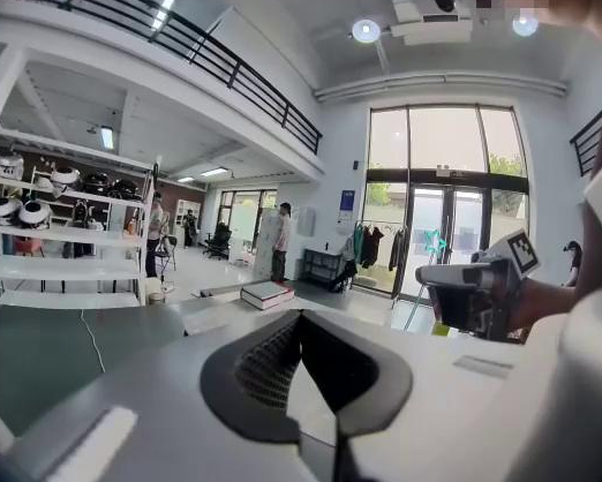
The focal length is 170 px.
Work out how much farther pixel (x=163, y=183) lies from the camera than pixel (x=152, y=127) does. Use centimeters. No need to be exact. Digits only.
Answer:
241
From this vantage point, how far off is pixel (x=370, y=68)? Use centimeters. No need to be exact. Digits only.
Answer:
306
How much distance lies between pixel (x=454, y=253) and pixel (x=386, y=216), point to point? Use centimeters. No need to be exact. Digits only.
Answer:
156
If I'm looking through this camera, how far away is pixel (x=408, y=206)? Use centimeters. No need to be exact. Digits only.
Answer:
323
